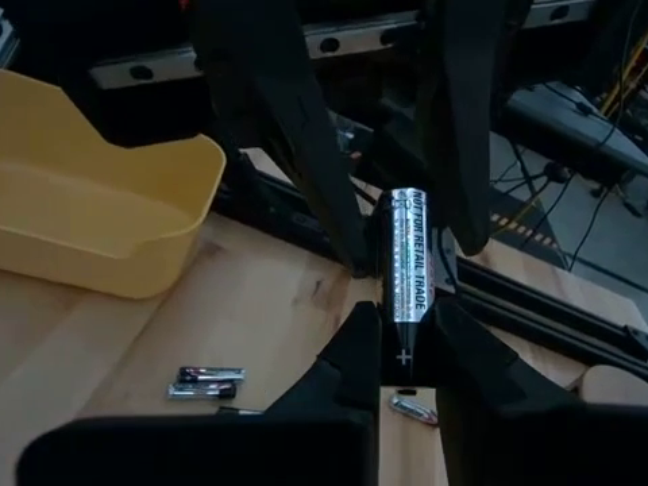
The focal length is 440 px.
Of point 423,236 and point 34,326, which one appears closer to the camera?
point 423,236

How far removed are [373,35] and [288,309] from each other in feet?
0.897

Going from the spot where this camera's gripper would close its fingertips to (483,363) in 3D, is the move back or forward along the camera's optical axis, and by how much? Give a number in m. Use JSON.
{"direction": "back", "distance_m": 0.038}

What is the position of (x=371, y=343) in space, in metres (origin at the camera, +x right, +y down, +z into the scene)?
(0.009, 0.018, 0.081)

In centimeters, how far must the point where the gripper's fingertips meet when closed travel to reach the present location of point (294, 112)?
6.1

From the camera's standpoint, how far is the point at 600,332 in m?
0.495

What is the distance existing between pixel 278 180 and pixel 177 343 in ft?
0.730

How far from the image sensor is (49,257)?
298mm

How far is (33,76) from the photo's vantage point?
1.304ft

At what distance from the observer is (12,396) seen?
261 mm

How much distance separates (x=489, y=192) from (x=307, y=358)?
0.262 metres

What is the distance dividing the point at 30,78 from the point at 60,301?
7.08 inches

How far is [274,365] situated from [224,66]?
252mm

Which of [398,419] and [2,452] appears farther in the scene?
[398,419]

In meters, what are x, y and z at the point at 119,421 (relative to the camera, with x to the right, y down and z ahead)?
(-0.017, 0.015, 0.038)

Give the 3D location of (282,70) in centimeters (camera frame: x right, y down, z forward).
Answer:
(-1.1, -4.7, 12.1)

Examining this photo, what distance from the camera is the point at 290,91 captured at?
4.74 inches

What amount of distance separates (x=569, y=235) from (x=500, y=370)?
3235mm

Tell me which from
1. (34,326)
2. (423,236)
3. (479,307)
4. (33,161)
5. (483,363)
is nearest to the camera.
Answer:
(483,363)

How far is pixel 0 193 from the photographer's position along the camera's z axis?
1.200 ft

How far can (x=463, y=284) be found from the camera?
0.474 m

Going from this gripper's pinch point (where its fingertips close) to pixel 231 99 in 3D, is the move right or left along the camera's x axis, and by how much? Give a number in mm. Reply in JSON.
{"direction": "left", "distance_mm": 46}

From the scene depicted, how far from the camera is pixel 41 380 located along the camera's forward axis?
272mm

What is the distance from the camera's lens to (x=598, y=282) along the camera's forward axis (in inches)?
98.72

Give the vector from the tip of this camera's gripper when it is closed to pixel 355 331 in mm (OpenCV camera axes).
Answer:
(-12, -1, -21)

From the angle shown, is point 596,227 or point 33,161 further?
point 596,227

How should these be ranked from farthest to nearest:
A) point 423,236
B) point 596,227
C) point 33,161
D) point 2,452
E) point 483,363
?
point 596,227, point 33,161, point 2,452, point 423,236, point 483,363
